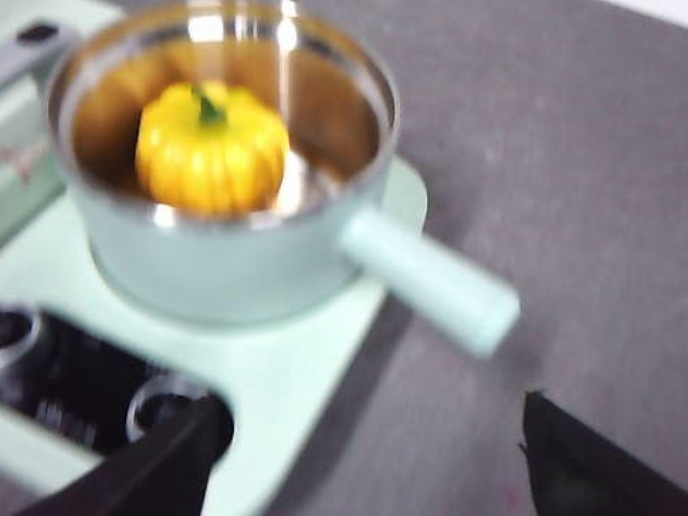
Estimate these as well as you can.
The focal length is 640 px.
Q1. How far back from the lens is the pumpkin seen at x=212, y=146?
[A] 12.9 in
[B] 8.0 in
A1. A

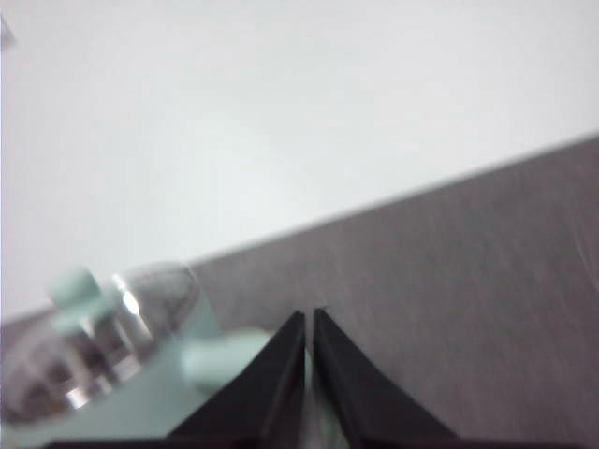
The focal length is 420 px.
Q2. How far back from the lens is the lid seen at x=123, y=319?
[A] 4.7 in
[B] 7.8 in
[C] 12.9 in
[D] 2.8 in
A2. C

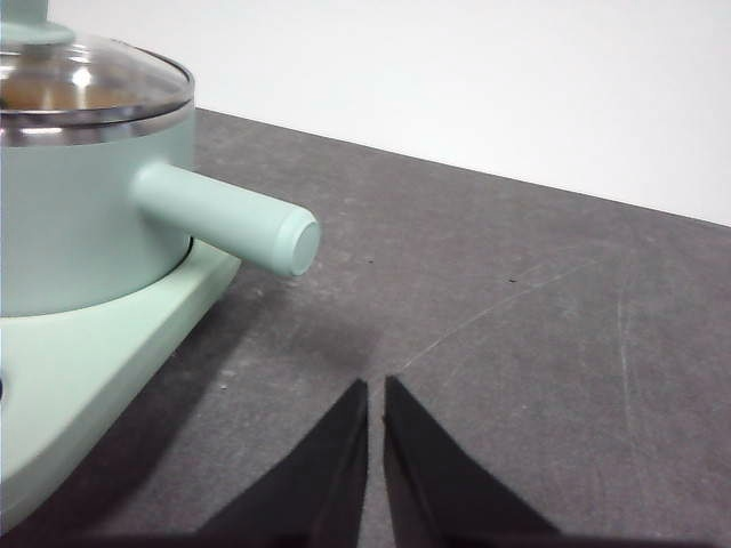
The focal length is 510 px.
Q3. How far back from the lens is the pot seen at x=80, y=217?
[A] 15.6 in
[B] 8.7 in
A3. B

